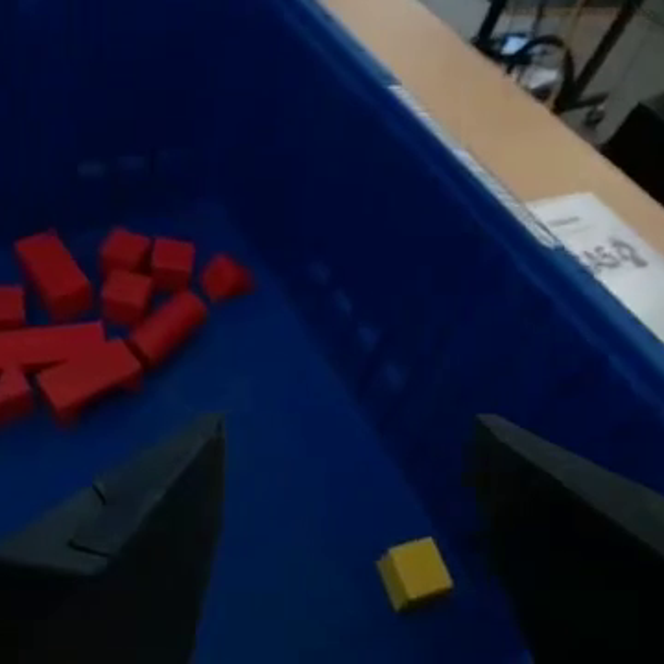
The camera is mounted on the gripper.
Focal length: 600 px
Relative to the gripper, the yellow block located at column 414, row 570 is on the right.
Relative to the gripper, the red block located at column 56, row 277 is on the left.
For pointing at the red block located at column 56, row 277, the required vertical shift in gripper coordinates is down.
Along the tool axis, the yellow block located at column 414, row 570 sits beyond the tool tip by 18.5 cm.
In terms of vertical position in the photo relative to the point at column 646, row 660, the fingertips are further up.
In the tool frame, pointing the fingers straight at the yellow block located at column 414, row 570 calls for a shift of 6.9 cm right and 20.1 cm down.
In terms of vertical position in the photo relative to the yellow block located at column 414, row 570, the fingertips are further up.
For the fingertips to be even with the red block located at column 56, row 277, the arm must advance 31.3 cm.
